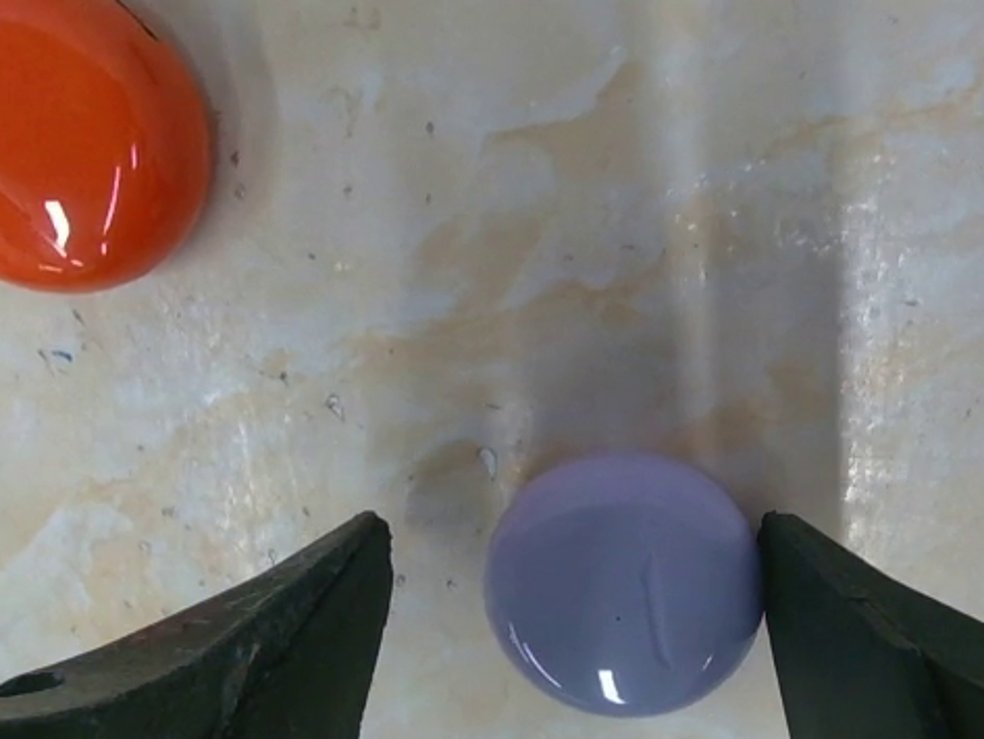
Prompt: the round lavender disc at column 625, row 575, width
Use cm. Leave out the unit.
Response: 4.6

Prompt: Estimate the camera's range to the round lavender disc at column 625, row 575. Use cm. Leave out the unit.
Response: 13.1

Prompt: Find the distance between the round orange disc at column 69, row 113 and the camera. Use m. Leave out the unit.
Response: 0.119

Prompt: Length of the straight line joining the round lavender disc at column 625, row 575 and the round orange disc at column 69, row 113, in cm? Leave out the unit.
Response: 10.9

